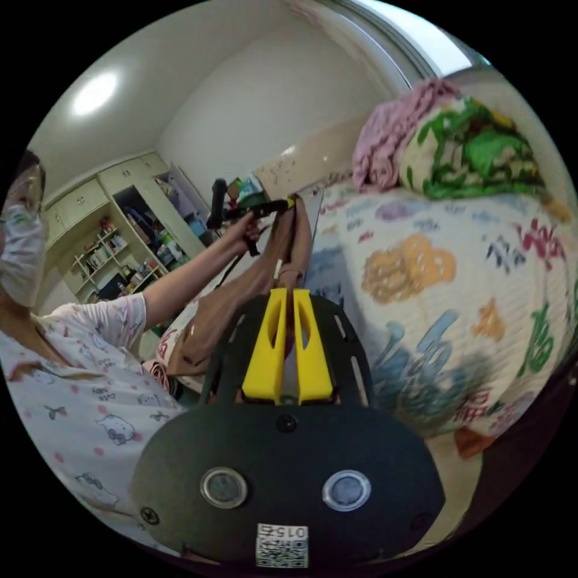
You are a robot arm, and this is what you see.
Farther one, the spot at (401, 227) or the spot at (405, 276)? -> spot at (401, 227)
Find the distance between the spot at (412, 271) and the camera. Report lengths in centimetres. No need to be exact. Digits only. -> 30
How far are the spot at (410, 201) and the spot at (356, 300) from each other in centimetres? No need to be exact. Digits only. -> 53
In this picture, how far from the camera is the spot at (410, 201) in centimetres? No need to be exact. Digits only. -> 50
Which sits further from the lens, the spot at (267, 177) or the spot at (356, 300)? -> spot at (267, 177)
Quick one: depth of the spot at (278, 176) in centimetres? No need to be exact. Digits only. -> 248
